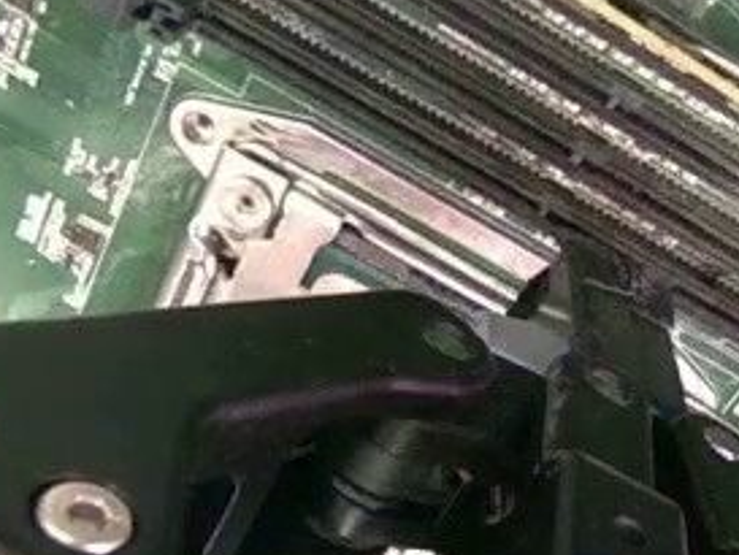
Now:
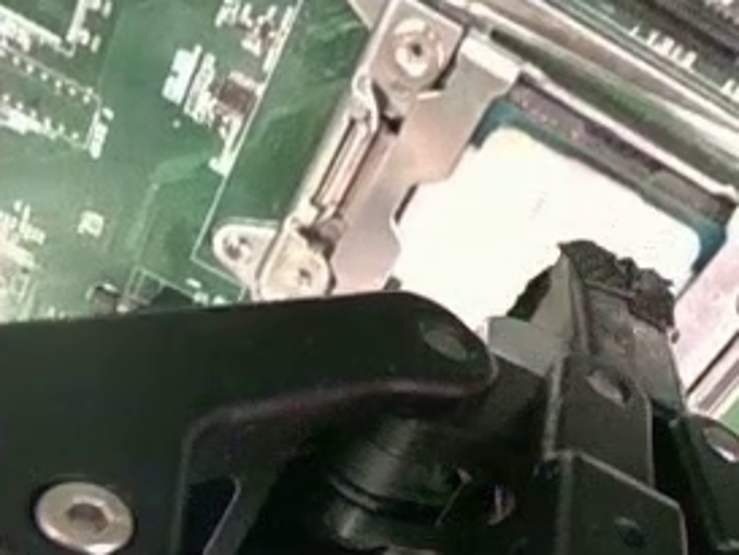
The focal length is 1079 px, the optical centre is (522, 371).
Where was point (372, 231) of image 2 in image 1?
hidden
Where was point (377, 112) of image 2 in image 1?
[214, 255]
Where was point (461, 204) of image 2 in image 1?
hidden
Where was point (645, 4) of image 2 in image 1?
[455, 161]
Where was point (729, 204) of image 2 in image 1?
hidden
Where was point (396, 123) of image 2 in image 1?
[232, 265]
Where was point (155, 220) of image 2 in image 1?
hidden
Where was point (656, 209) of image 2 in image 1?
hidden
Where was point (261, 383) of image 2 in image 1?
on the gripper
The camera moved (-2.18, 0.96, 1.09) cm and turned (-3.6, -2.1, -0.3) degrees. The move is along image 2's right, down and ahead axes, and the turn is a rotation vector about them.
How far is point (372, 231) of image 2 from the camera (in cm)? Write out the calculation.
Same point in image 1: hidden, so can't triangulate
Depth ≈ 17.8 cm
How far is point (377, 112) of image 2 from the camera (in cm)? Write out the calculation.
Same point in image 1: (214, 255)
Lens distortion: small
Without the rotation = (214, 255) rotated by (3.6, 2.1, 0.3) degrees = (255, 186)
Disparity in x = 255 − 377 = -122 px
Pixels from centre = 255 − 522 = -267 px
Depth = (focal length × move right − pixels from centre × move ahead) / disparity = (1079 × (-2.18) − (-267) × 1.09) / (-122) = (-2352.22 − (-291.03)) / (-122) = -2061.19 / (-122) = 16.9 cm
